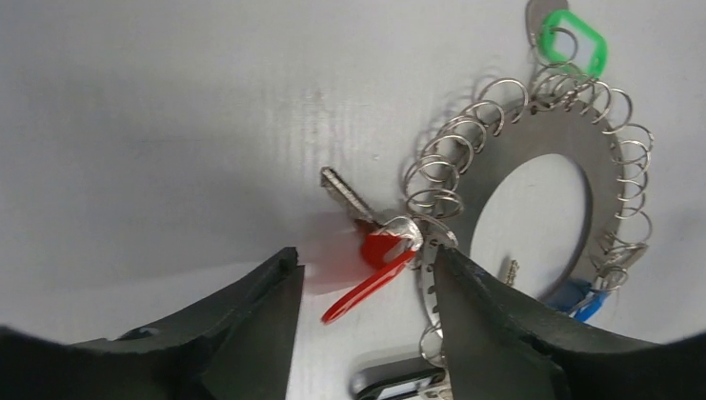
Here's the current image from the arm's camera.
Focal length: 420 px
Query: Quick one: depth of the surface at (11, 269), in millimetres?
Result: Estimated at 119 mm.
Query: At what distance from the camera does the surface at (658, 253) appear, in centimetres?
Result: About 26.6 cm from the camera.
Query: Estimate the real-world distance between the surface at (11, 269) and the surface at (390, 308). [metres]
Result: About 0.129 m, straight-line.
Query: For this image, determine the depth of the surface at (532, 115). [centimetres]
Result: Approximately 18.5 cm.
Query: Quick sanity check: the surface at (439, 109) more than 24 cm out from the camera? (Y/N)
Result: N
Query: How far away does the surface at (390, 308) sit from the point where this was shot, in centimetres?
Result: I'd say 17.9 cm.
